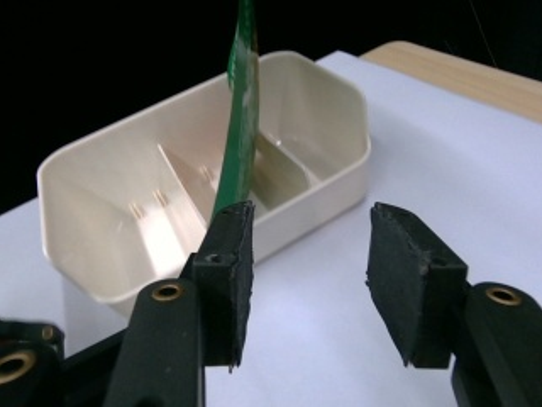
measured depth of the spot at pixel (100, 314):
11.6 inches
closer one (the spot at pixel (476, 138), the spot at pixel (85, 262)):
The spot at pixel (85, 262)
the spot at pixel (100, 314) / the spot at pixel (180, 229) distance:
3.7 inches
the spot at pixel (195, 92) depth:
12.9 inches
